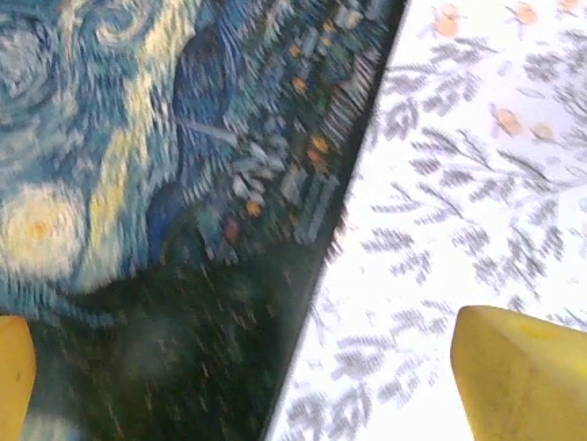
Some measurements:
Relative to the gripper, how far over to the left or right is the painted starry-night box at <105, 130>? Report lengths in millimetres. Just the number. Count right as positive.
-45
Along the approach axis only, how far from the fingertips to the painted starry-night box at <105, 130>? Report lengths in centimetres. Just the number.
9.5
